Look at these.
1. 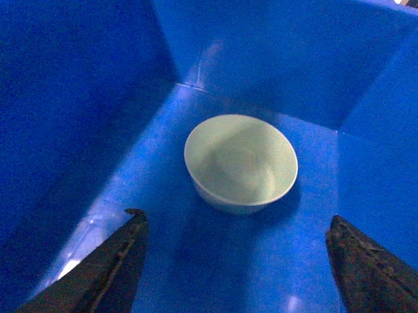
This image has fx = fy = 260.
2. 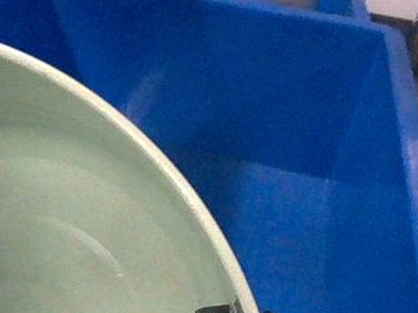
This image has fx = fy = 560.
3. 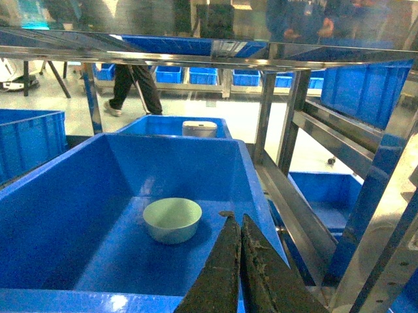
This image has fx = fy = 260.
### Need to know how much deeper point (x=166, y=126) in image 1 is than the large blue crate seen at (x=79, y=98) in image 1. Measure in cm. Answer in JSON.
{"result_cm": 7.2}

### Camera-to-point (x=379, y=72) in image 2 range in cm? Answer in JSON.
{"result_cm": 47.5}

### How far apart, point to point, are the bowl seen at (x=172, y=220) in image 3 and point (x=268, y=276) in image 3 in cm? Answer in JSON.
{"result_cm": 52.6}

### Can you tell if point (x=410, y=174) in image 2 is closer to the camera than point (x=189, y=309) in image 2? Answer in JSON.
{"result": false}

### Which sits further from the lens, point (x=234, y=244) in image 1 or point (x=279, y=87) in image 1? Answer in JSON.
{"result": "point (x=279, y=87) in image 1"}

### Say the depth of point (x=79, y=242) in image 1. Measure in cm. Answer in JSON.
{"result_cm": 24.2}

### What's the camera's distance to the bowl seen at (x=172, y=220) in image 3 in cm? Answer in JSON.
{"result_cm": 57.4}

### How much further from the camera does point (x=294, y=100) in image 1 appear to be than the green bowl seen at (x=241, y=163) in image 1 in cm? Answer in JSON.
{"result_cm": 5.0}

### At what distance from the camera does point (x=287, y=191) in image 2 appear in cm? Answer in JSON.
{"result_cm": 57.3}

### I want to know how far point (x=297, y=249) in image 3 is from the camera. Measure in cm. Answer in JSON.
{"result_cm": 55.3}

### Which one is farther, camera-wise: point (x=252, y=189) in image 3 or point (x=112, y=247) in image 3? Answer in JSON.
{"result": "point (x=112, y=247) in image 3"}

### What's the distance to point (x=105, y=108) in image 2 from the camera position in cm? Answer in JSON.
{"result_cm": 7.3}

